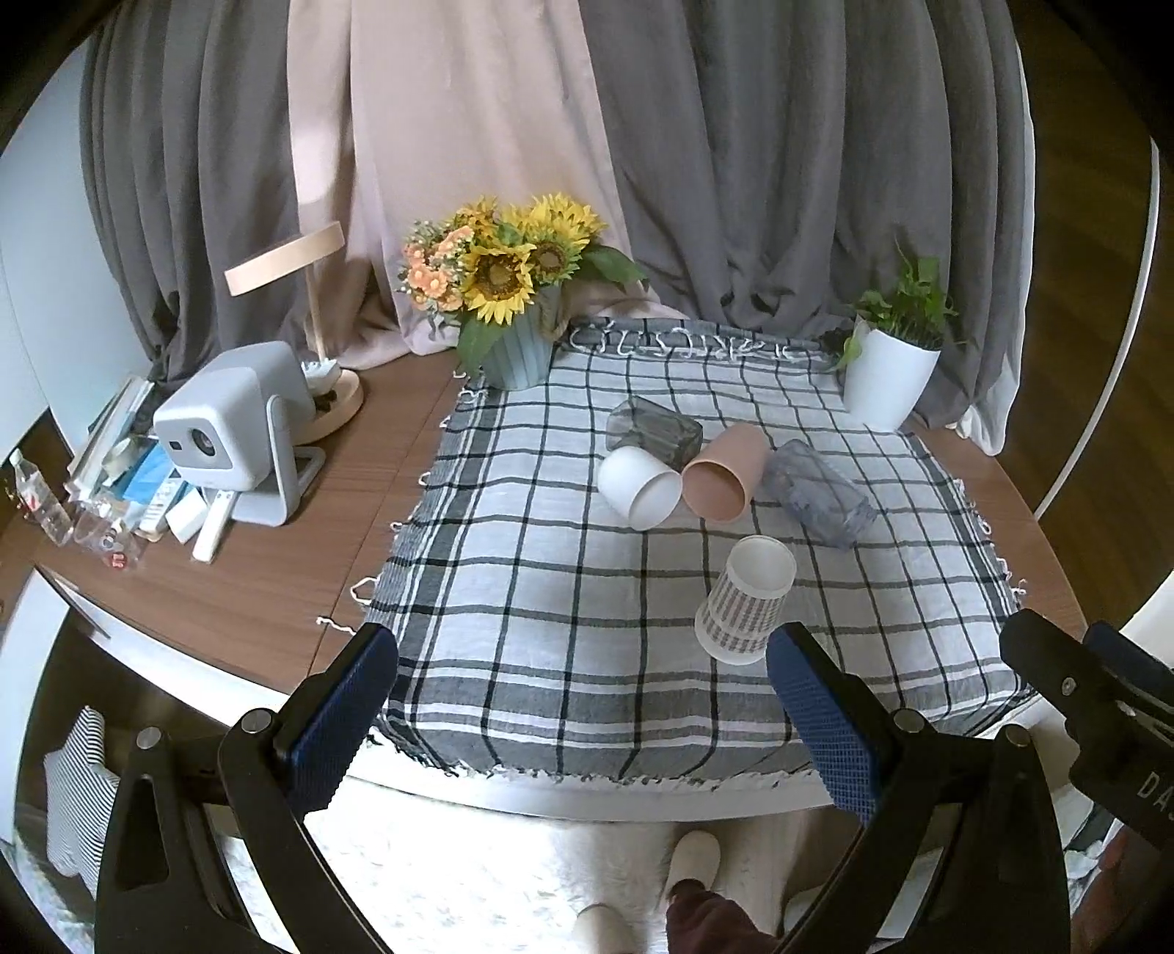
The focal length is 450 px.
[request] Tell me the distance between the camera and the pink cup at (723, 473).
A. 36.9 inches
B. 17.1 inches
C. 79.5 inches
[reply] B
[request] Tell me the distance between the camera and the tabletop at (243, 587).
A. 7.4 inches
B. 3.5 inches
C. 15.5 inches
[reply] C
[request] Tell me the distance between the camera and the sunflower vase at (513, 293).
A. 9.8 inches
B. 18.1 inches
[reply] B
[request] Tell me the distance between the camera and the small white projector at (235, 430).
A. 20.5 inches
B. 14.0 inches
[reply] B
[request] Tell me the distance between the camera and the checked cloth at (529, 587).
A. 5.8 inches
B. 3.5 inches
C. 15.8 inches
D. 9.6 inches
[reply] C
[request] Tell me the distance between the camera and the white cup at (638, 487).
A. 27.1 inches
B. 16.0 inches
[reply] B
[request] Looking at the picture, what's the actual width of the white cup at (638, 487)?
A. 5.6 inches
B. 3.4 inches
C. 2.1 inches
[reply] B
